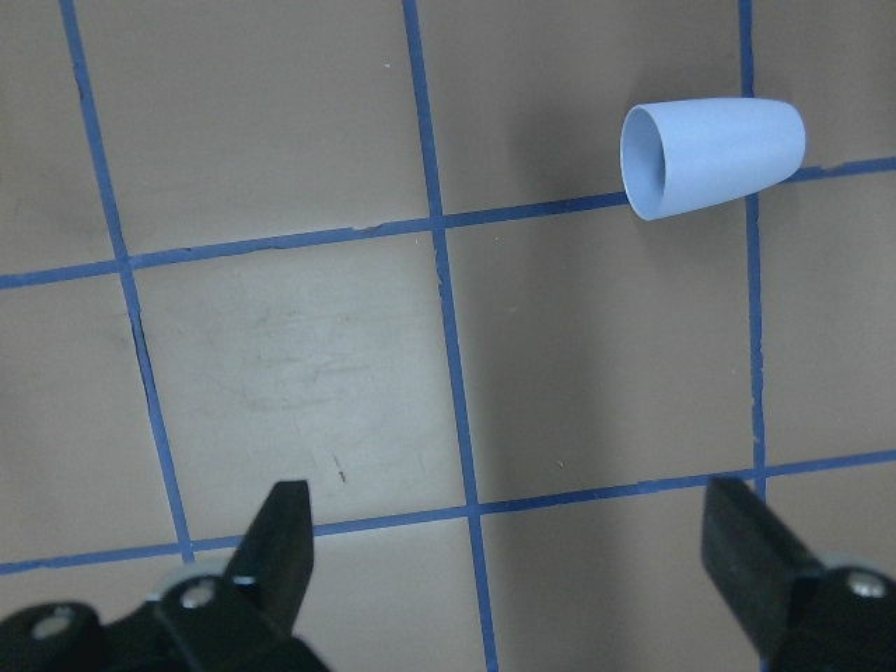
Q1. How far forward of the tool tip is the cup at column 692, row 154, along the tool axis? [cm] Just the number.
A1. 28.4

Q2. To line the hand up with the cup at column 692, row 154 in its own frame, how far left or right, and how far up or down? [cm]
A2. right: 12.9 / up: 9.6

